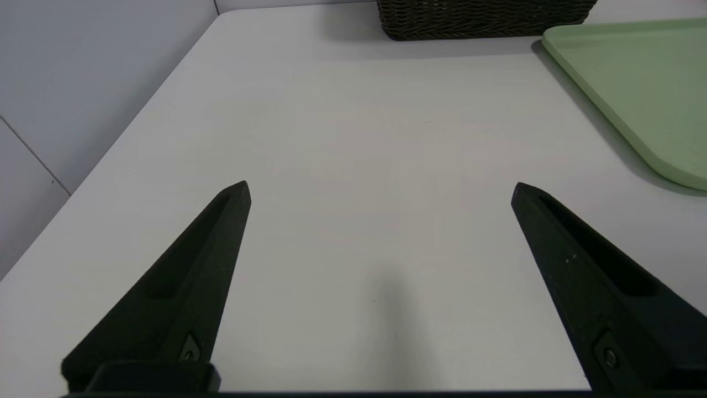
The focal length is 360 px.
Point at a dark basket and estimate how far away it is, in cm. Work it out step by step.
Pixel: (416, 20)
Endpoints: (380, 20), (583, 20)
Size in the image = 583 - 380 = 203 px
True size ~ 23.4 cm
Depth = focal length * true size / size in the image = 360 * 23.4 / 203 = 41.5 cm
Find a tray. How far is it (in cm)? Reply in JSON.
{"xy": [634, 62], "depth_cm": 35.4}
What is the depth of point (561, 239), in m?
0.09
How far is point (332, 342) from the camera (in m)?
0.18
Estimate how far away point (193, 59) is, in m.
0.44
